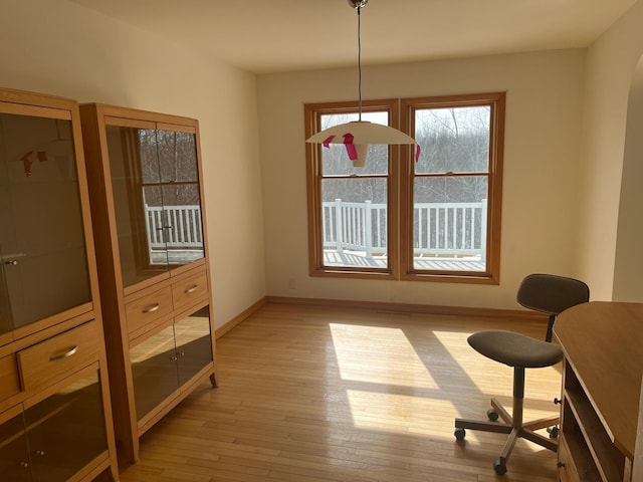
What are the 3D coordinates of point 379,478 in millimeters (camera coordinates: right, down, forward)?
(298, 1225, 2322)

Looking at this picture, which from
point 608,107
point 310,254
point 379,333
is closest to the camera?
point 608,107

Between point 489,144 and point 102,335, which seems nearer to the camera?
point 102,335

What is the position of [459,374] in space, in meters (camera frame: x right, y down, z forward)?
(1.06, 1.03, 3.47)

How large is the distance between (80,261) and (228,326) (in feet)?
8.10

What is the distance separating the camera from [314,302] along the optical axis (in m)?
5.24

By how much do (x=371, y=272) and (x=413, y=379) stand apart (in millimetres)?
1798

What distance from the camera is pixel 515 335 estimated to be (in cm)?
260

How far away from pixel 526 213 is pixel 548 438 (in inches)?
98.5

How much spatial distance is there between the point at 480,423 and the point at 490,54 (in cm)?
336

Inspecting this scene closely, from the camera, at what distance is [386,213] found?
491 cm

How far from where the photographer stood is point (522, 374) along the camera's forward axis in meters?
2.45

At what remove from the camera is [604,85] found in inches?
143

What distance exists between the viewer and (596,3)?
2.94 metres

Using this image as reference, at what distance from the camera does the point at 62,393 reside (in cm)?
208

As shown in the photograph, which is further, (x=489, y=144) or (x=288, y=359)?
(x=489, y=144)

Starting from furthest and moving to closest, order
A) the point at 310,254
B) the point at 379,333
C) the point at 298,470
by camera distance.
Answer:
1. the point at 310,254
2. the point at 379,333
3. the point at 298,470

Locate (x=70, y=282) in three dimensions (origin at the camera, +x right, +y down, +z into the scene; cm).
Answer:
(-120, 20, 215)

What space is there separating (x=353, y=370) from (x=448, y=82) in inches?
115

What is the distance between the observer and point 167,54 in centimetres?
354

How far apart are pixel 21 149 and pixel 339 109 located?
3440mm

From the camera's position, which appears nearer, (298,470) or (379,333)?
(298,470)

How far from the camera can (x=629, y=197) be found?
10.2 ft
